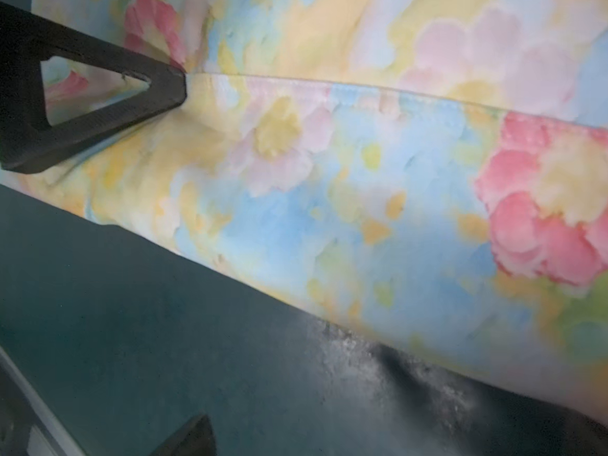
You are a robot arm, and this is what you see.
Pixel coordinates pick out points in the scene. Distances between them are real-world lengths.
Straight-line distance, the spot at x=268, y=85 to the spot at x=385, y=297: 4 inches.
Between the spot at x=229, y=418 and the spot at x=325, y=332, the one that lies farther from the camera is the spot at x=229, y=418.
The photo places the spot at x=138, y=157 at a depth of 7 inches.
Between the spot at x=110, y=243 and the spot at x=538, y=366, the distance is 9 inches.
